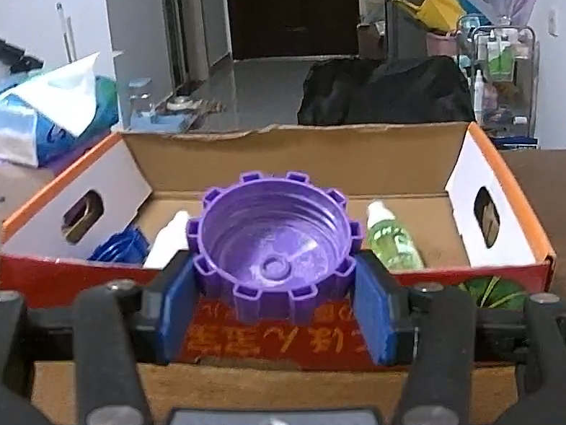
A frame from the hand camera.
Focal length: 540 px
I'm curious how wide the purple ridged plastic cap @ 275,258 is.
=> about 1.8 inches
